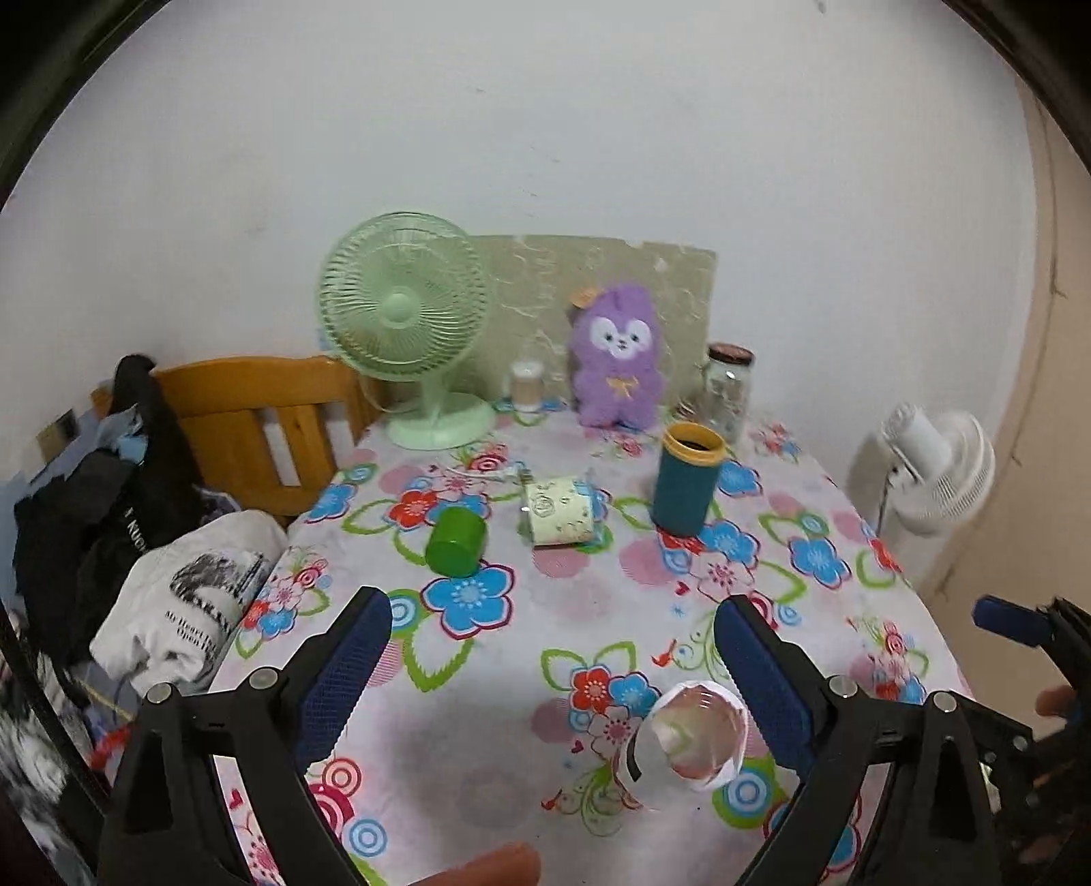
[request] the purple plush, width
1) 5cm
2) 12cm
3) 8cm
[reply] 2
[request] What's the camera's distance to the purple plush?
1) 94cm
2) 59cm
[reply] 2
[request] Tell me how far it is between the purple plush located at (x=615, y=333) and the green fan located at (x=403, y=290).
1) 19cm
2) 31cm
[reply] 2
